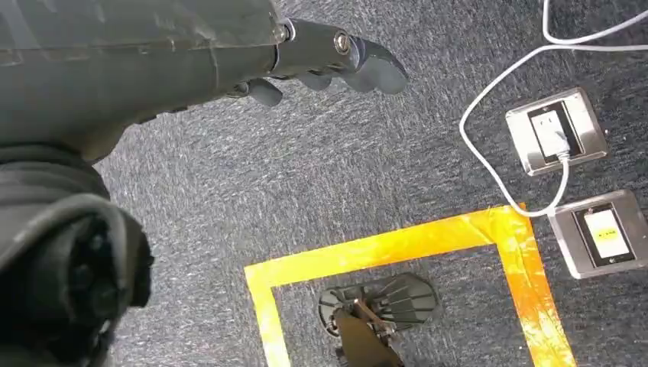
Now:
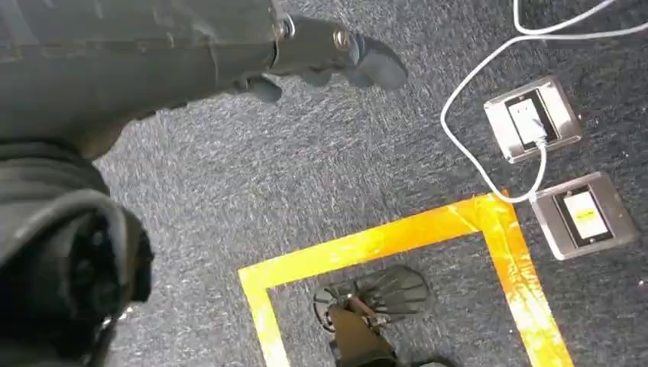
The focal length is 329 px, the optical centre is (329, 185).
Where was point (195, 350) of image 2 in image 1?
[196, 344]
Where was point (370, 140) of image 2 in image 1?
[385, 144]
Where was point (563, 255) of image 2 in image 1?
[580, 274]
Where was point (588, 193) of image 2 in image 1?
[610, 212]
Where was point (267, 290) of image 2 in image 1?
[272, 289]
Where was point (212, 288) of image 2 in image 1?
[217, 283]
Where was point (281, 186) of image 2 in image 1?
[292, 186]
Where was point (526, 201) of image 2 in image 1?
[544, 216]
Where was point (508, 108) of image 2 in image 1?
[531, 118]
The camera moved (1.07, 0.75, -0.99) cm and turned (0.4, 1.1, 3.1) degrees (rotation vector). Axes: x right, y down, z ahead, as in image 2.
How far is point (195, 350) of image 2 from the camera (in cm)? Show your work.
In image 1: (196, 344)
Lens distortion: small
With the camera's turn undone = (196, 344) rotated by (-0.4, -1.1, -3.1) degrees = (197, 355)
Parallax in y = 355 - 350 = 5 px, too small to triangulate
Depth by eye ~ 78.1 cm
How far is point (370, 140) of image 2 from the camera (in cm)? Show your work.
In image 1: (385, 144)
Lens distortion: small
With the camera's turn undone = (385, 144) rotated by (-0.4, -1.1, -3.1) degrees = (376, 144)
Parallax in x = 376 - 370 = 6 px, too small to triangulate
Depth by eye ~ 62.0 cm
